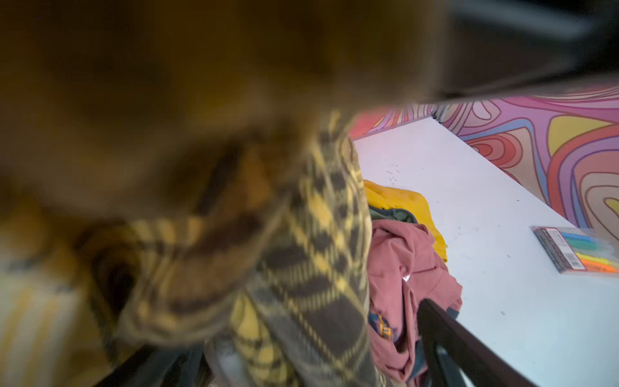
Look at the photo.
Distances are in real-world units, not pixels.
A straight line from pixel (398, 150) to pixel (509, 131) would be 312 millimeters long.
The vector from pixel (407, 369) to pixel (470, 113) has a length of 771 millimeters.
Of pixel (441, 352) and pixel (509, 131), the one nearer the lens is pixel (441, 352).
A string stretched from pixel (535, 192) to pixel (459, 315) would measure 475 millimeters.
Measured from the camera, pixel (398, 150) sits behind pixel (407, 369) by 438 millimeters.
Along the depth axis, pixel (535, 192) lies beyond pixel (459, 315) by 219 millimeters.
